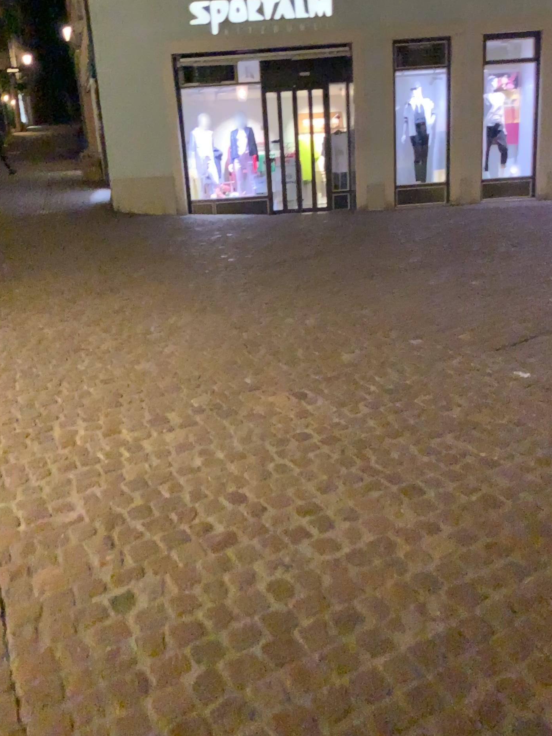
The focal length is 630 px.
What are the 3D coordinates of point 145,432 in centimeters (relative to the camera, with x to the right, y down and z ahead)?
(-62, 30, 298)

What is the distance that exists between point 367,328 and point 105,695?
3175 mm

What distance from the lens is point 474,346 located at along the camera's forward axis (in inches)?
158

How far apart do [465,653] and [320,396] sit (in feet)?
5.80

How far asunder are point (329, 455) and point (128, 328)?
2.19m

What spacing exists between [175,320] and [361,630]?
3163mm

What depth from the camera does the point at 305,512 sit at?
2.35m

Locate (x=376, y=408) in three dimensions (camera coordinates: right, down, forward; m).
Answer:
(0.51, 0.21, 3.19)

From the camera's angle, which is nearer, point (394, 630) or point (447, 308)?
point (394, 630)

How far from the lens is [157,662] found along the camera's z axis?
169cm

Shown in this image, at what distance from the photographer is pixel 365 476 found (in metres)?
2.58

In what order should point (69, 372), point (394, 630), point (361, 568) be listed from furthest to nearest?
point (69, 372)
point (361, 568)
point (394, 630)

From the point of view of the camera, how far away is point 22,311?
480 cm

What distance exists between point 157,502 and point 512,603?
129cm

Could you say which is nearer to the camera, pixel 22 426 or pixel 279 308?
pixel 22 426

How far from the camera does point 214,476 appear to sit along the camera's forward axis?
8.54ft

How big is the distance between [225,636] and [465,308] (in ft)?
11.9

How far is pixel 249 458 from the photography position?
108 inches

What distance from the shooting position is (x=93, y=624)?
1.83 meters

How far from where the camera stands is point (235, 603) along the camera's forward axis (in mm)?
1896

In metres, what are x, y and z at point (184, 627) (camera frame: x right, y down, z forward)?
(-0.26, 0.74, 1.81)

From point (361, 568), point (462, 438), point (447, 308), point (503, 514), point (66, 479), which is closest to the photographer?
point (361, 568)

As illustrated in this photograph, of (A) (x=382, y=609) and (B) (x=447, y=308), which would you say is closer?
(A) (x=382, y=609)
